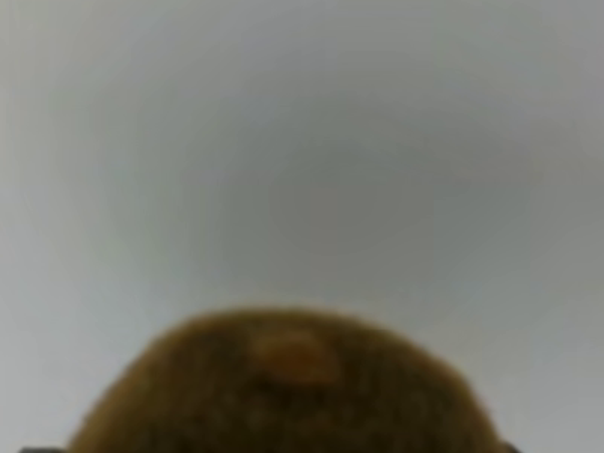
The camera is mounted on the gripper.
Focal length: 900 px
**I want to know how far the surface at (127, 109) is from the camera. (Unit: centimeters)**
Its depth is about 16.4 centimeters.

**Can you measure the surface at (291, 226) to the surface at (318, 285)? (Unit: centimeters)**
I'd say 1.3 centimeters.

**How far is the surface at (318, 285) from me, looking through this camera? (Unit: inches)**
I'd say 7.0 inches.

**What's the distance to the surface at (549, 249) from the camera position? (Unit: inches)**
The camera is 7.0 inches from the surface at (549, 249).

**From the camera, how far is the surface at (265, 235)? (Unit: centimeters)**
Roughly 17.4 centimeters.

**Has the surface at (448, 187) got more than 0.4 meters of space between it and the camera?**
No

